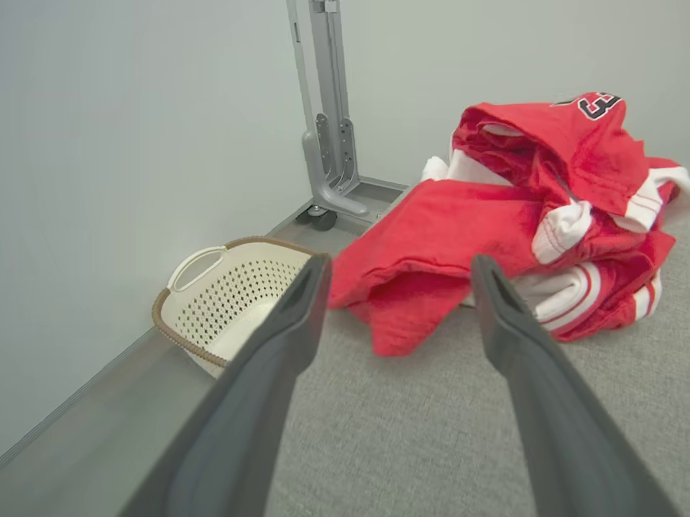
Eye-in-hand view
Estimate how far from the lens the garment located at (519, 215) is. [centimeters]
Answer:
19.6 cm
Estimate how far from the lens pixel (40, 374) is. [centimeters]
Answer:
51.6 cm
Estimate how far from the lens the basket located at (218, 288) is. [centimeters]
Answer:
70.3 cm
